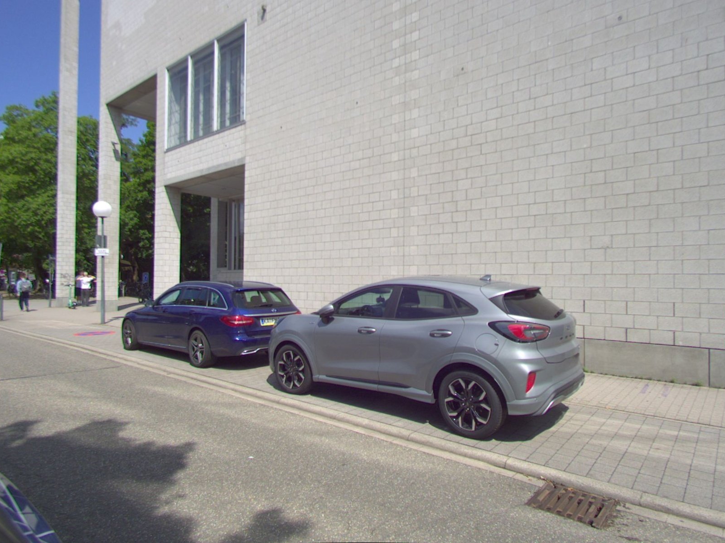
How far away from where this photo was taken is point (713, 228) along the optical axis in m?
6.12

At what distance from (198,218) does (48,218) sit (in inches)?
413

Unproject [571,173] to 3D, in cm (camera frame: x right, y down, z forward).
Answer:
(342, -157, 735)

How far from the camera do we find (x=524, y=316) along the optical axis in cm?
422

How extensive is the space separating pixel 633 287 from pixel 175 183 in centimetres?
1419

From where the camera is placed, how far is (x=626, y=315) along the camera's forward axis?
6.78 meters

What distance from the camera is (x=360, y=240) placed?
1021 centimetres

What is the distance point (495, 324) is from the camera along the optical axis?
4.29 m

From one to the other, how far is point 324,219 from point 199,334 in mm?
4387

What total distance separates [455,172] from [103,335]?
1038 cm

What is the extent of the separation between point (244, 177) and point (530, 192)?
31.9 feet

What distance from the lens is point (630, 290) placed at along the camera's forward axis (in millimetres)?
6760

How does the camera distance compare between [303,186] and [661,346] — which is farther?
[303,186]

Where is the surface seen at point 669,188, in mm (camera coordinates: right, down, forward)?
(4417, -1169, 6451)

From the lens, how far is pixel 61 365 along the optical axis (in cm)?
815

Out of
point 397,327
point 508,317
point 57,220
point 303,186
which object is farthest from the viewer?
point 57,220

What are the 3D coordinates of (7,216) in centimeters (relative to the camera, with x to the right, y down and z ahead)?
(-2141, -322, 2746)

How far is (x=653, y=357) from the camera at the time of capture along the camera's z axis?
6530mm

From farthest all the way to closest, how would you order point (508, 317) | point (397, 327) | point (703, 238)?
point (703, 238) → point (397, 327) → point (508, 317)

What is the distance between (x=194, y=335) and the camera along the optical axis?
25.5 ft

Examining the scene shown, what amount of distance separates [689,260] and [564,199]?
1.95 metres

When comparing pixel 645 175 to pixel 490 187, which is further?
pixel 490 187
